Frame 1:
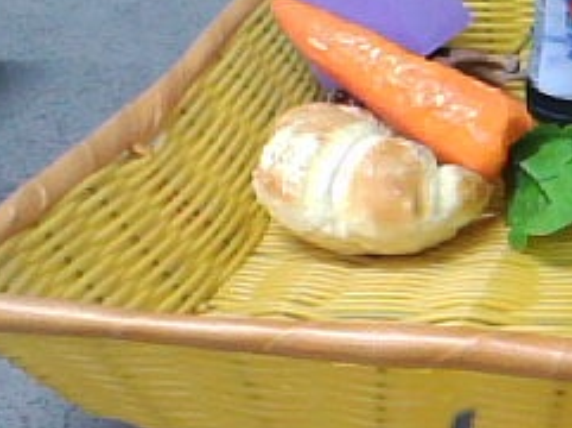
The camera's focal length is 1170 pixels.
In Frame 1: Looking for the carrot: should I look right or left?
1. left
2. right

2

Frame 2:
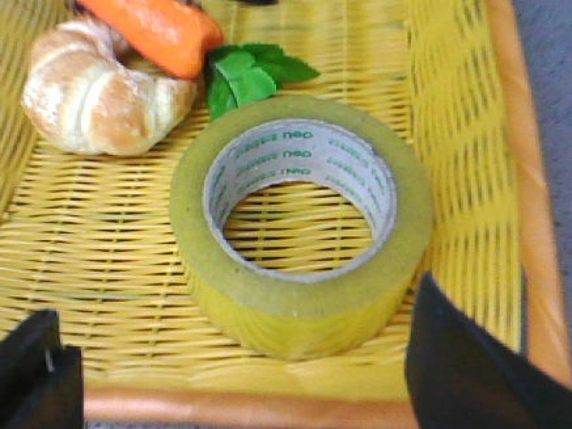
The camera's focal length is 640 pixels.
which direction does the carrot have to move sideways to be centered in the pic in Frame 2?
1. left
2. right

2

